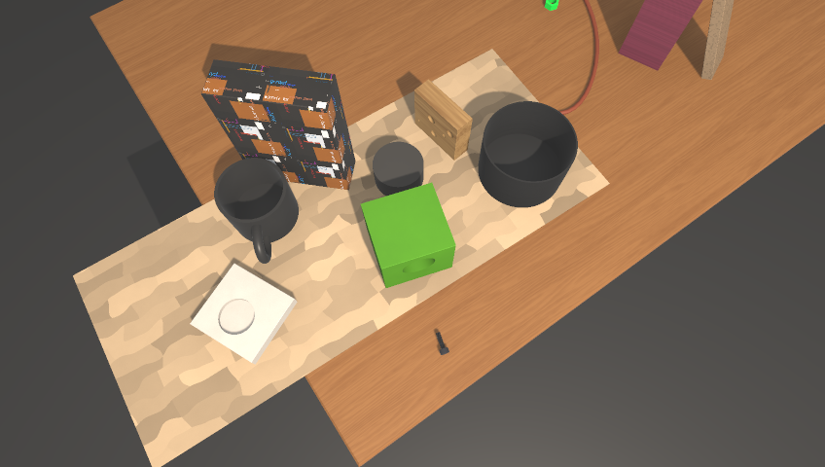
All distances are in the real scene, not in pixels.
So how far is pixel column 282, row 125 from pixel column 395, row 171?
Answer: 14 centimeters.
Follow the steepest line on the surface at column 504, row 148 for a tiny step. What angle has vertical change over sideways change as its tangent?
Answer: 0°.
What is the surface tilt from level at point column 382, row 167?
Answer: 0°.
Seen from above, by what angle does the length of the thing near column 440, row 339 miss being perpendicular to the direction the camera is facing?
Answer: 72°.
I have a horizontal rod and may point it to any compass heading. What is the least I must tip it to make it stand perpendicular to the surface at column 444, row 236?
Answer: 90°.
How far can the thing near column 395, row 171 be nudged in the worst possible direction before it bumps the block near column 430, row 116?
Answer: 3 centimeters.
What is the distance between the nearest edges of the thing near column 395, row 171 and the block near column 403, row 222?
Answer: 2 centimeters.
